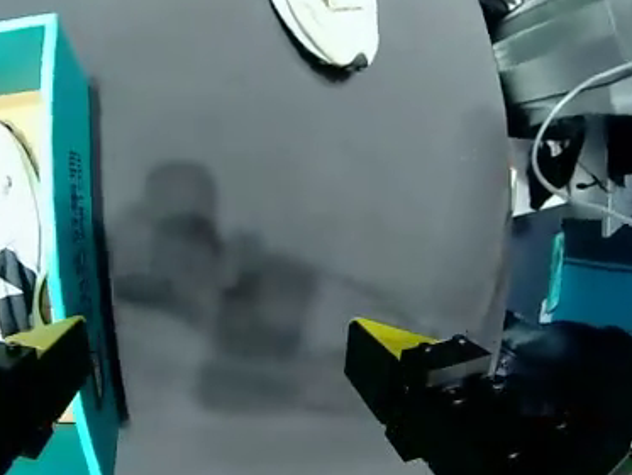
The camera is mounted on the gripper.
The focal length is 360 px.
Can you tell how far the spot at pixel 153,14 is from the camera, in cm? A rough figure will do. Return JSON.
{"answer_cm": 28}
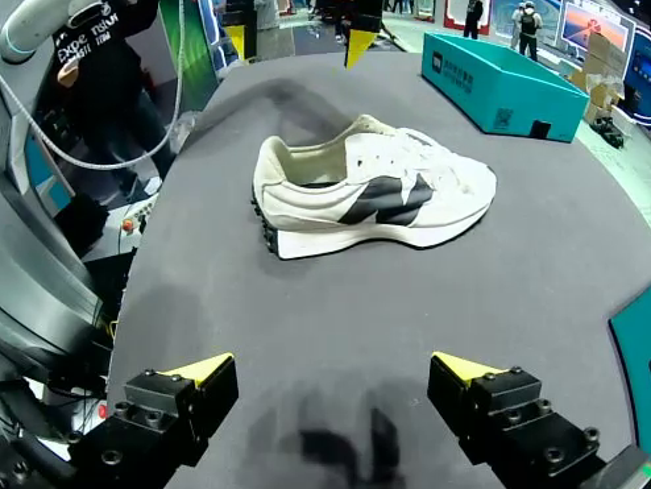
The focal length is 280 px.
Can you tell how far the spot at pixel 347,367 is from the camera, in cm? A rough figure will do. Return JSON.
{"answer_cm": 23}
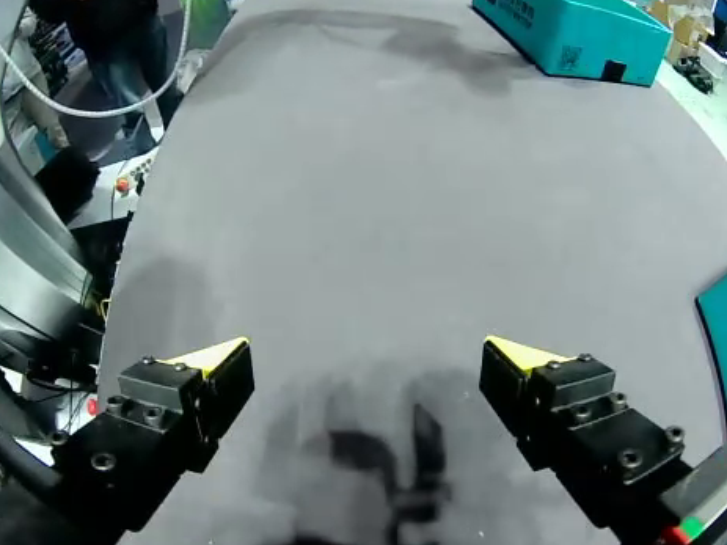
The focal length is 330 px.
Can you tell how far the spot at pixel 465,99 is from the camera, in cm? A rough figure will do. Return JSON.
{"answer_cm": 38}
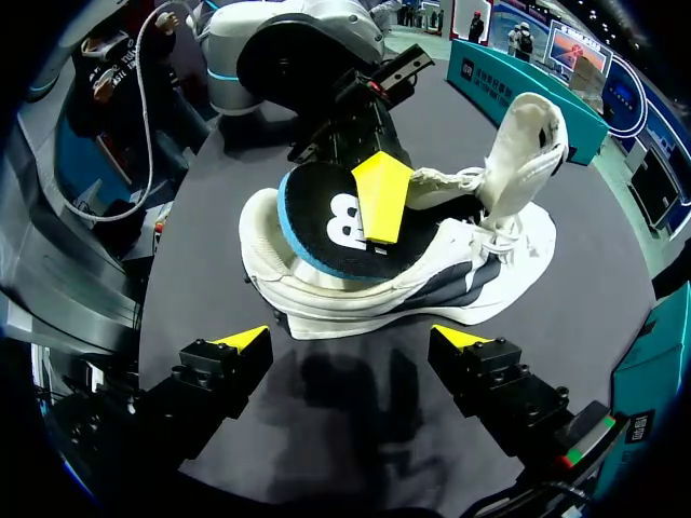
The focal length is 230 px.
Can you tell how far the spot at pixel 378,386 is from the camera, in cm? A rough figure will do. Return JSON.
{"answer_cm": 16}
